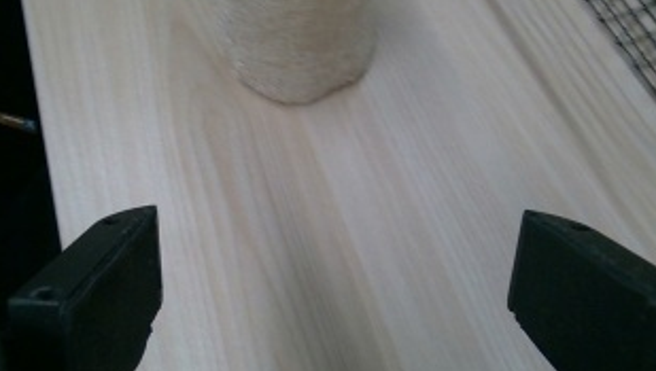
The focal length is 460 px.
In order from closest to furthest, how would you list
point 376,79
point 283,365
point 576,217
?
point 283,365 < point 576,217 < point 376,79

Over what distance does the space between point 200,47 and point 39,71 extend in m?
0.075

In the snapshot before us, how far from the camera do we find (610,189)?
0.610ft

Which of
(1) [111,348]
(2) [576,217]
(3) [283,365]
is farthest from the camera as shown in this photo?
(2) [576,217]

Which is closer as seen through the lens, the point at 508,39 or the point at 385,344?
the point at 385,344

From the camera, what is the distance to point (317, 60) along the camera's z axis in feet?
0.578

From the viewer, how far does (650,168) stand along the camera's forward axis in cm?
18.9

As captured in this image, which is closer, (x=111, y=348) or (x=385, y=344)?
(x=111, y=348)

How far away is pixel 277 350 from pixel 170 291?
0.045 meters

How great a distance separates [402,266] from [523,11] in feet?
0.429

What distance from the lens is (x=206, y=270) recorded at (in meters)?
0.171

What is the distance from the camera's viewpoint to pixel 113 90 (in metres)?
0.199

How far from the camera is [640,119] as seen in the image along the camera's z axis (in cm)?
19.7

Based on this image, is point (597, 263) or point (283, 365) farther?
point (283, 365)

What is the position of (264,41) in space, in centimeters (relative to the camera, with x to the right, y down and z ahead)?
(-2.3, -5.2, 16.5)

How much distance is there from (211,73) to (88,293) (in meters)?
0.154

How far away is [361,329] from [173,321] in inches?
2.71

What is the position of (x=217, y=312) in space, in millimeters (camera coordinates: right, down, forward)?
(-41, 47, 165)

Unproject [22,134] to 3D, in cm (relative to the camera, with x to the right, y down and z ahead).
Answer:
(-21.7, -3.6, 31.1)

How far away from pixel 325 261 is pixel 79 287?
11.6 centimetres

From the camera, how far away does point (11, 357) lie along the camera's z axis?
0.058 m

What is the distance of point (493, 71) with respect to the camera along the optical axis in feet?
0.670

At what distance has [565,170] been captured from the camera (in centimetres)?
18.8
